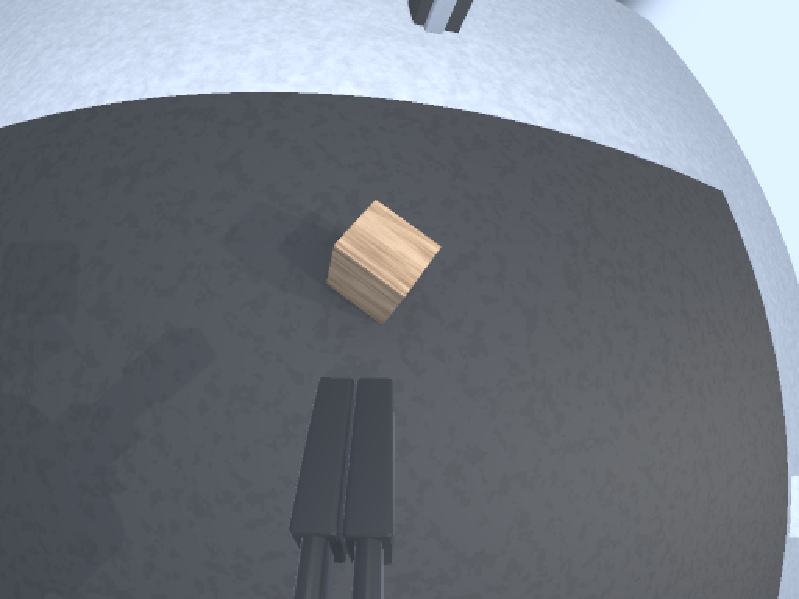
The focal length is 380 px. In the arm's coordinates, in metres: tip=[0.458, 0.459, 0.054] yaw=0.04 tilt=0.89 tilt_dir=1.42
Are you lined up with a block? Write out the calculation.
Block: at (379, 261)
Where the gripper would land if it went straight down: (328, 413)
Offset right in the picture ~ 0.018 m
Offset up in the picture ~ 0.073 m
Picture right, in the arm's axes = (cos(yaw), sin(yaw)) = (cos(0.04), sin(0.04)) = (0.999, 0.040)
Picture up, in the arm's axes = (-sin(yaw), cos(yaw)) = (-0.040, 0.999)
Move = offset right * picture right + offset up * picture up = 0.018 * (0.999, 0.040) + 0.073 * (-0.040, 0.999) = (0.015, 0.074) m
Goal = tip + move = (0.458, 0.459) + (0.015, 0.074) = (0.473, 0.533) m
Length of the move = sqrt(0.015**2 + 0.074**2) = 0.076 m
Lined up (within 0.02 m)? 0.076 >= 0.02, so no
